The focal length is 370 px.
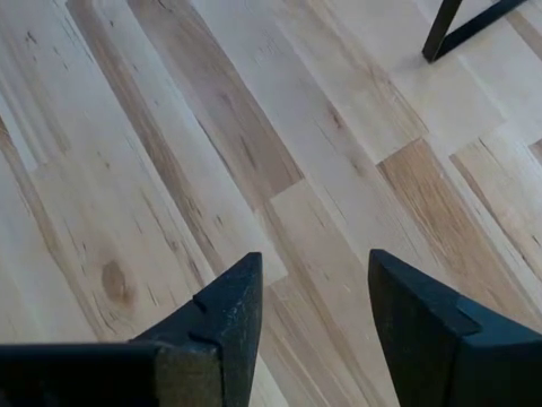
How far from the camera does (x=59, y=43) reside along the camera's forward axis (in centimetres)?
29.8

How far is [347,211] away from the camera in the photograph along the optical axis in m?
0.247

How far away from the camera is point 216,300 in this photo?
0.074m

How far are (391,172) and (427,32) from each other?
106 mm

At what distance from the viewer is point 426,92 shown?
0.824 feet

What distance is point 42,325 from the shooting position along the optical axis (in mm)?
264

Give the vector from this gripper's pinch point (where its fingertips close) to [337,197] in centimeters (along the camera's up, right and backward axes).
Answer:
(2.3, 3.1, -14.0)

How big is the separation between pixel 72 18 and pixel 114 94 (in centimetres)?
7.9

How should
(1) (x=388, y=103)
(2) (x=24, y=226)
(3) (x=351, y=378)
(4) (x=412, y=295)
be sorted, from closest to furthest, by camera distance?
1. (4) (x=412, y=295)
2. (3) (x=351, y=378)
3. (1) (x=388, y=103)
4. (2) (x=24, y=226)

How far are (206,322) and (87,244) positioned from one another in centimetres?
23.8

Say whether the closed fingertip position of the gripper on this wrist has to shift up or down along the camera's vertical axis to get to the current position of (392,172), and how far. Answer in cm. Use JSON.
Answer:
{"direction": "up", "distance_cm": 4.0}

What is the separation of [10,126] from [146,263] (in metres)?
0.160

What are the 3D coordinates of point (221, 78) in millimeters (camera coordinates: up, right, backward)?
(93, -36, -274)

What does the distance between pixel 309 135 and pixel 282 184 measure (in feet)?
0.132

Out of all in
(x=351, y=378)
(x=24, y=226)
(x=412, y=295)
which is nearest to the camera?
(x=412, y=295)

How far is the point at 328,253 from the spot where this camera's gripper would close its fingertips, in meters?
0.139

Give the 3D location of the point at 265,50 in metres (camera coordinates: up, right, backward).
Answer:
(0.114, -0.003, -0.273)

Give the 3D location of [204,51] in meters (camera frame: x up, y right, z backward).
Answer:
(0.115, -0.050, -0.279)

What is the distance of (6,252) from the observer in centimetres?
27.6

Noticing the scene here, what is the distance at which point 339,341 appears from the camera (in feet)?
0.772

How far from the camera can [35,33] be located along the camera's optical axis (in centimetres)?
30.3

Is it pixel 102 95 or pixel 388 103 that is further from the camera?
pixel 102 95

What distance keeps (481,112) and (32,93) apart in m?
0.338

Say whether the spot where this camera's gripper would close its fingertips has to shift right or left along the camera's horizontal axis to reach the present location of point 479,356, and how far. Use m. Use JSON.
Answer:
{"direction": "right", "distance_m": 0.018}

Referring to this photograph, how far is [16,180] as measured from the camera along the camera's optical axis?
28.5 cm

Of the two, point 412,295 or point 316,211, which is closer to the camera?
point 412,295
